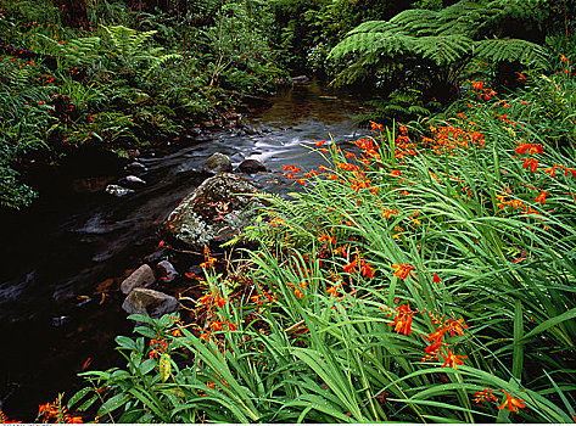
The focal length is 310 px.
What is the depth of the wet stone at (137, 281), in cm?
266.8
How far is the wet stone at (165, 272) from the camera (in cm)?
281.1
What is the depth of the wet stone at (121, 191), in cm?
419.1
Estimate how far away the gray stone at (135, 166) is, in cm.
482.0
